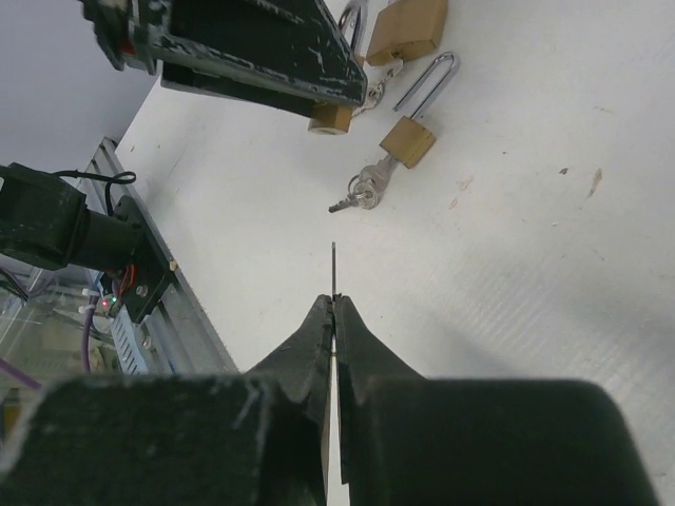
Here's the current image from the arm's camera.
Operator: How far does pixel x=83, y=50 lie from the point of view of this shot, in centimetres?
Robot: The estimated depth of pixel x=83, y=50 from the camera is 60.7 centimetres.
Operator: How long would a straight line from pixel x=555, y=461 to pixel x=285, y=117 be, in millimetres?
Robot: The real-world distance between pixel x=555, y=461 and pixel x=285, y=117 is approximately 381 millimetres.
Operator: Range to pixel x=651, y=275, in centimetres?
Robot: Pixel x=651, y=275 sits 17.5 centimetres from the camera.
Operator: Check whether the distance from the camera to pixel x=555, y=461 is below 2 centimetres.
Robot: No
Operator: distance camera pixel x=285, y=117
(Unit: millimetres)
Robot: From where the picture was taken, pixel x=285, y=117 is about 377 millimetres away.
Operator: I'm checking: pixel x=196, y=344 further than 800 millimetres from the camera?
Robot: No
